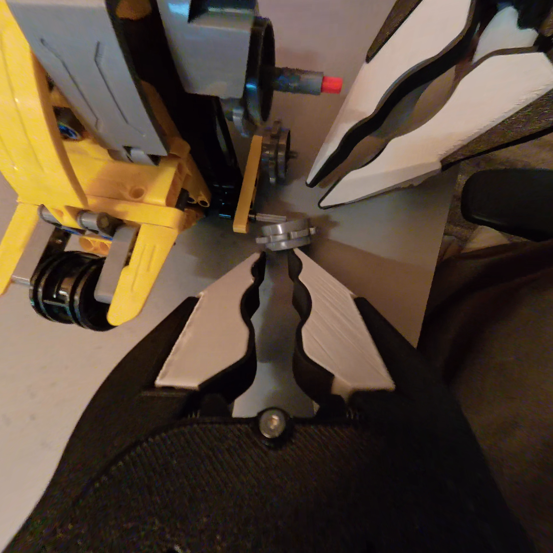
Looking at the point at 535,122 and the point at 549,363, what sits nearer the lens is the point at 535,122.
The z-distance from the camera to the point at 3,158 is 6.9 cm.
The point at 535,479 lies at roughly 10.6 cm from the camera.
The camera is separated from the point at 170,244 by 8.8 cm.
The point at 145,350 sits 7.3 cm from the camera.
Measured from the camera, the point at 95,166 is 9.4 cm away.
